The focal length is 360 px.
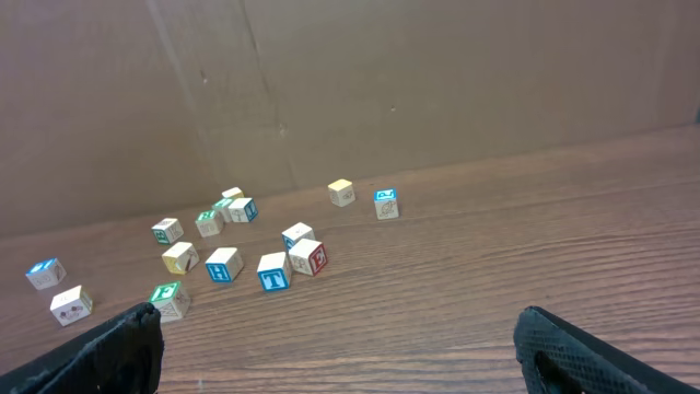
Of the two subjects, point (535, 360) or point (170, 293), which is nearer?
point (535, 360)

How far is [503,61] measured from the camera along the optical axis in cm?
53.8

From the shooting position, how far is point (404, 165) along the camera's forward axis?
626mm

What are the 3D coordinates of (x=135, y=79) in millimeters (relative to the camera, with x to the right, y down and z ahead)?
(-355, -195, 590)

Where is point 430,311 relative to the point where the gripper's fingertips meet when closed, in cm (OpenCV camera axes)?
(7.8, 7.3, 23.6)

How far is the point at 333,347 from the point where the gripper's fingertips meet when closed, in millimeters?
245

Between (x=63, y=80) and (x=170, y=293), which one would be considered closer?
(x=170, y=293)

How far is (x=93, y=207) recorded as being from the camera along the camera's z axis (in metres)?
0.72

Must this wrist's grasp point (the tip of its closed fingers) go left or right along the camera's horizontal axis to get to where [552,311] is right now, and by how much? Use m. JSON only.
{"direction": "right", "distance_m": 0.177}

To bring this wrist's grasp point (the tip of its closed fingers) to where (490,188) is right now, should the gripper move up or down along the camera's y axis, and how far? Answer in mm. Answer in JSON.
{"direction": "up", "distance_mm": 45}

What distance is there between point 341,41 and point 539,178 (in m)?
0.36

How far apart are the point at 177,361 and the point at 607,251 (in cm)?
43.7

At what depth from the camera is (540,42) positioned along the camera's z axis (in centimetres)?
52.3

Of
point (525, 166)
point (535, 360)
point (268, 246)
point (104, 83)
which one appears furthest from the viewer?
point (104, 83)

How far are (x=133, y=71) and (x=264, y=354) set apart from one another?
51.7 centimetres

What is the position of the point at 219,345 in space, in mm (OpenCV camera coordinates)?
(-126, 148, 348)

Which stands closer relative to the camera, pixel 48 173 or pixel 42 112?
pixel 42 112

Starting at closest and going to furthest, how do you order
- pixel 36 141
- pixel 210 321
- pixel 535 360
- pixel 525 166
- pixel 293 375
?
pixel 535 360
pixel 293 375
pixel 210 321
pixel 525 166
pixel 36 141

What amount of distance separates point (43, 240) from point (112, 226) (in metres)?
0.15

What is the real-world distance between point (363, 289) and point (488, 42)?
41.0 centimetres

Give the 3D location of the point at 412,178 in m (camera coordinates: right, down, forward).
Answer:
(0.111, -0.028, 0.598)

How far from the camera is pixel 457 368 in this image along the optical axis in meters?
0.27

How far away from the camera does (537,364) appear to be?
0.284ft

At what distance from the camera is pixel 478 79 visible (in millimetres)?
552

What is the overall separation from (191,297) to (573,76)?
24.74 inches

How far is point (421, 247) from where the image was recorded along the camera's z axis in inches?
16.55

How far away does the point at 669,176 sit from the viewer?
0.45m
